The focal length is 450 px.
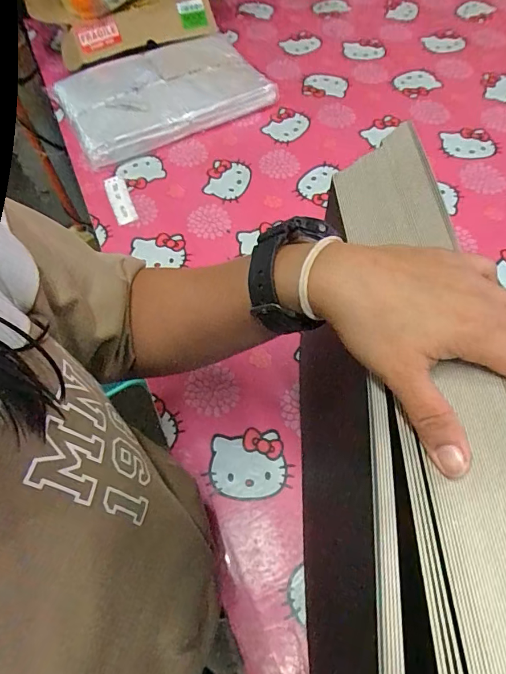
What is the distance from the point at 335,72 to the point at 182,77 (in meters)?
0.289

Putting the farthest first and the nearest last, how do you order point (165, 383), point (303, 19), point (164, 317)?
1. point (303, 19)
2. point (165, 383)
3. point (164, 317)

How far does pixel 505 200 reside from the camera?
0.644 m

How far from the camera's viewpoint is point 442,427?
206 mm

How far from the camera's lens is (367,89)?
31.66 inches

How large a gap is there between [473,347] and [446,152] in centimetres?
59.3

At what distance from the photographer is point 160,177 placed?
0.708 m

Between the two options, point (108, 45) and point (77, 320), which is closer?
point (77, 320)

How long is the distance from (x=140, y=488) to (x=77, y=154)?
66.6 cm

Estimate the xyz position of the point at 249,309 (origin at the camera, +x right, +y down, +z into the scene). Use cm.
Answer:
(-0.2, -1.6, 26.4)

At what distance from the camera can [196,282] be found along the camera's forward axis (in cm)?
30.8

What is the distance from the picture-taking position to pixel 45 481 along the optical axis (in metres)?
0.206

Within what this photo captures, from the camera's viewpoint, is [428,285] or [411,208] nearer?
[428,285]

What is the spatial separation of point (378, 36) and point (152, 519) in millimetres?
1015

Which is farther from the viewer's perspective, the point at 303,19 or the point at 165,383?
the point at 303,19

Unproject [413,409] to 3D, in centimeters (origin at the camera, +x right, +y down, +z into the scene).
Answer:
(7.6, 3.4, 21.2)

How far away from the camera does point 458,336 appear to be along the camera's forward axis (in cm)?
21.5

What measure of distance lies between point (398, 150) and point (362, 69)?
62.4 cm

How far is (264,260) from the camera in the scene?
0.255 metres

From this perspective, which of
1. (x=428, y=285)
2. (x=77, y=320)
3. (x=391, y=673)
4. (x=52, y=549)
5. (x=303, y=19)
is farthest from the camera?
(x=303, y=19)

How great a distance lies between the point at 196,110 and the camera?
0.738 meters

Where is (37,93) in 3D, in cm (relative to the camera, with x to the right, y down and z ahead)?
(-43.3, -49.0, 90.1)

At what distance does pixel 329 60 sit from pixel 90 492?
0.880m
